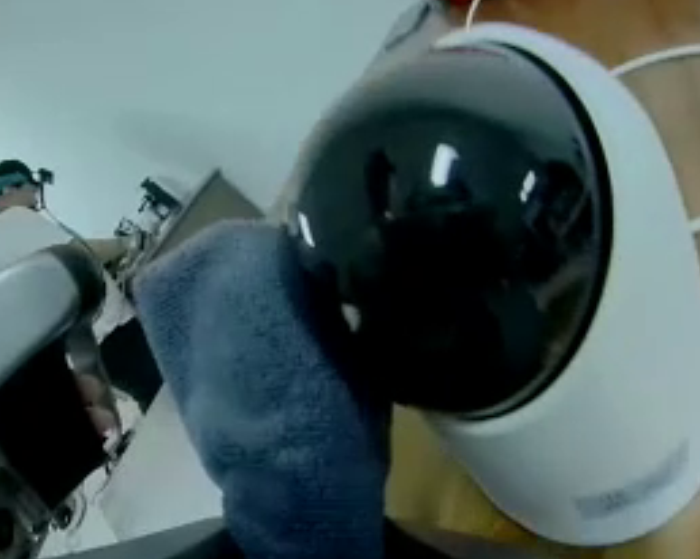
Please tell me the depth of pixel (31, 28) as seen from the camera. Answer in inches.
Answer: 44.1 in
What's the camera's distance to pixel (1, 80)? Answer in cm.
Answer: 139.1 cm
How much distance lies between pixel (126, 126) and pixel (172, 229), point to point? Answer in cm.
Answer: 48.7 cm
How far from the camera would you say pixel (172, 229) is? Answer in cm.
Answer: 134.1 cm
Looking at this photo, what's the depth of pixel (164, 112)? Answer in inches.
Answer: 51.0 in
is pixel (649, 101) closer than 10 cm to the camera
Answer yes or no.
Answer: no
